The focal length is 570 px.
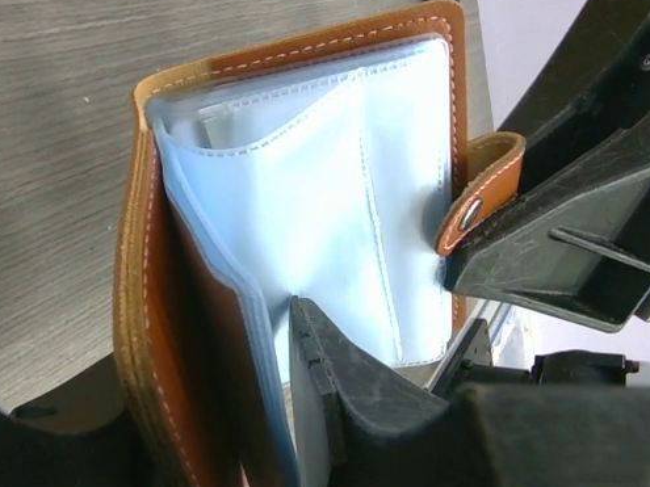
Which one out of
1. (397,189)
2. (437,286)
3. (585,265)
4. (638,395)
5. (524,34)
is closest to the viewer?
(638,395)

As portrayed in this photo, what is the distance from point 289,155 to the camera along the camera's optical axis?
0.379ft

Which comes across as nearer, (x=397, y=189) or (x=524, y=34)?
(x=397, y=189)

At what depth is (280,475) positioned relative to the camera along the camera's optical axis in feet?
0.32

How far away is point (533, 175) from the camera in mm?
190

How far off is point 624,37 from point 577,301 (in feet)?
0.28

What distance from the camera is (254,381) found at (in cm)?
9.2

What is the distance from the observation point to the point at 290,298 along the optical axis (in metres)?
0.13

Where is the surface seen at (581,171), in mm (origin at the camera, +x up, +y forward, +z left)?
(21, 170, -72)

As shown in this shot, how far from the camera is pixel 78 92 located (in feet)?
0.71

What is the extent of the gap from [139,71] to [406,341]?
0.552 ft

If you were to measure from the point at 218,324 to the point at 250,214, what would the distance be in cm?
2.8

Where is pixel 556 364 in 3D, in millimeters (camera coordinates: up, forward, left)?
(-105, 522, -199)

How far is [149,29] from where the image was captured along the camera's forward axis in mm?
247

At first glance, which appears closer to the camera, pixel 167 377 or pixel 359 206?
pixel 167 377

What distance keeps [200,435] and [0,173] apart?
151 millimetres

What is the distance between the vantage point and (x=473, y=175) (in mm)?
165

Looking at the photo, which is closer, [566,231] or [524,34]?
[566,231]

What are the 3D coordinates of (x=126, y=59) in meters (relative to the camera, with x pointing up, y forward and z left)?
(0.080, 0.236, 0.086)

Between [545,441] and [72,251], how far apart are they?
0.689ft

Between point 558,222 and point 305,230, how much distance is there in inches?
3.30

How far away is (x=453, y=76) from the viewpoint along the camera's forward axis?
0.454 ft

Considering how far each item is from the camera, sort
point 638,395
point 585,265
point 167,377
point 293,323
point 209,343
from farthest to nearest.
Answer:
point 585,265, point 293,323, point 209,343, point 167,377, point 638,395
